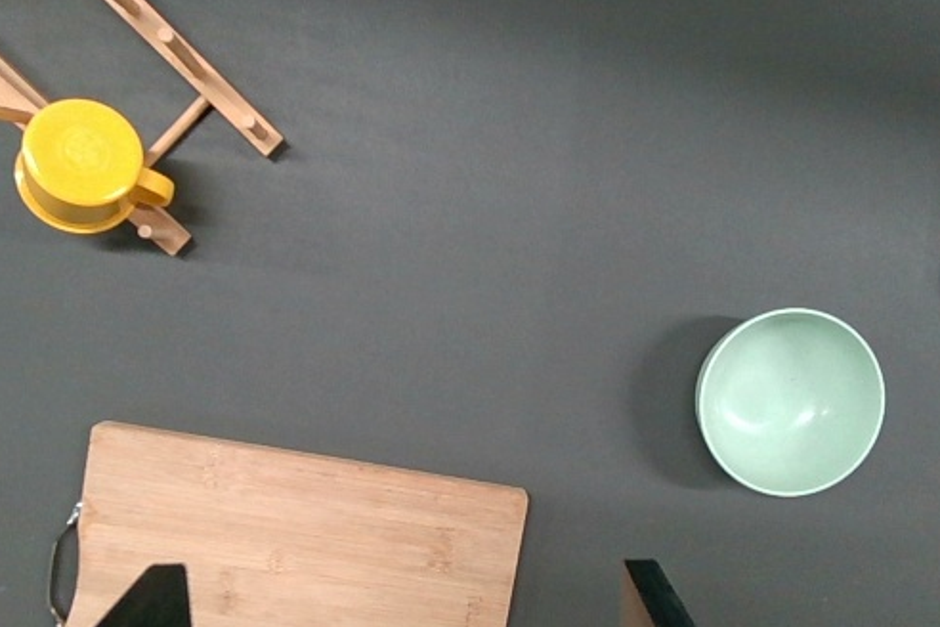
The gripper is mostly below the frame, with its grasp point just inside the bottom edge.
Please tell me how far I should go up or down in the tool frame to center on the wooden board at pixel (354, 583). Down 16.7 centimeters
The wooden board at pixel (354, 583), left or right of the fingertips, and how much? Left 6.7 centimeters
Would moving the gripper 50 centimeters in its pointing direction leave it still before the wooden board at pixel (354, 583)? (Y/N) N
